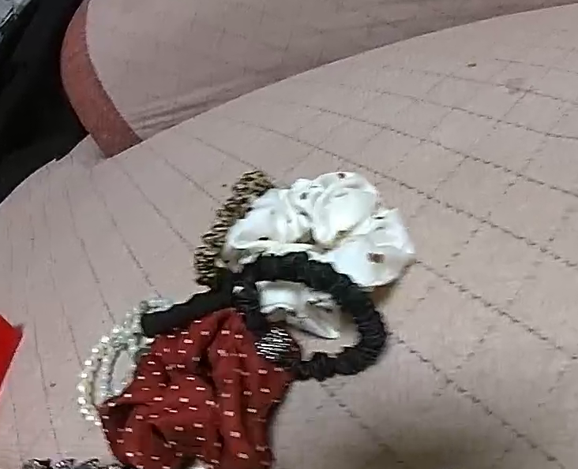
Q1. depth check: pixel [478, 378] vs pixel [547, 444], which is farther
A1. pixel [478, 378]

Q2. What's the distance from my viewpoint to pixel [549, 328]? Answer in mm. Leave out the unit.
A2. 155

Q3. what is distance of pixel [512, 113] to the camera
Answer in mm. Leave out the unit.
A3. 255

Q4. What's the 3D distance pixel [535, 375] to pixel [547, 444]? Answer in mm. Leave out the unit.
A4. 26

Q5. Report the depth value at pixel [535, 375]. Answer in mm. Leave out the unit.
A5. 145

